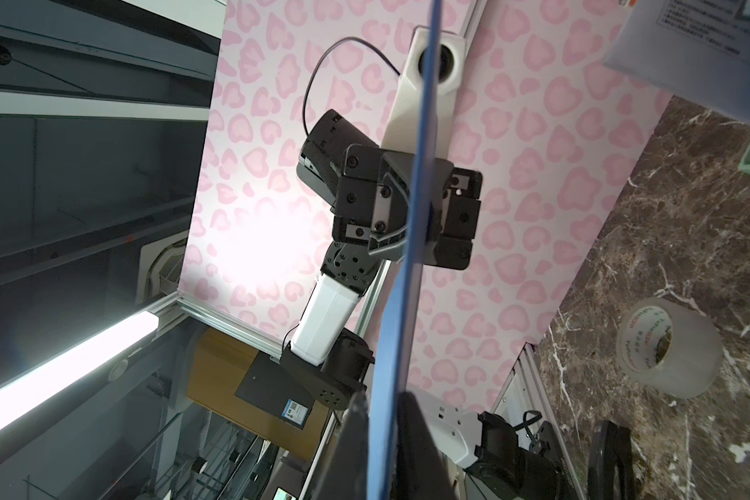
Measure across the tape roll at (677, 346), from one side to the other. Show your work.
Real size ≈ 9.1 cm
Edge pixels: (653, 387), (685, 308)
Size in pixels = √((685 − 653)² + (387 − 308)²) = 85 px
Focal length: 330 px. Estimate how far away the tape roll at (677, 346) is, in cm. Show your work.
Distance from the camera = focal length × real size ÷ size in pixels = 330 × 9.1 ÷ 85 = 35.3 cm
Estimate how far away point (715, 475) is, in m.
0.318
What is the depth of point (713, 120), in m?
0.486
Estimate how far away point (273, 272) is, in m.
0.917
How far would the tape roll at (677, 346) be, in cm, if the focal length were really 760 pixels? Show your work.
Distance from the camera = focal length × real size ÷ size in pixels = 760 × 9.1 ÷ 85 = 81.4 cm
